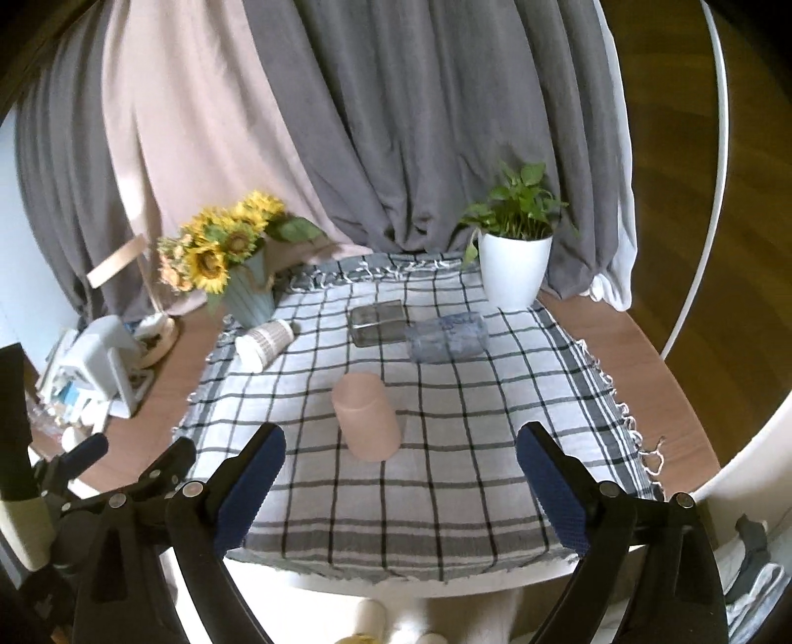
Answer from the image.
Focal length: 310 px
Q: How far is the white plant pot from me, looking through this camera?
A: ~0.493 metres
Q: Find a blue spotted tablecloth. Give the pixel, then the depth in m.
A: not in view
Q: Give a pixel on a checked cloth, and its distance along the optical axis in m.
A: (446,471), 0.342 metres
Q: Is a white patterned cup in the frame?
A: yes
Q: Give the pixel coordinates of the pink cup.
A: (367,419)
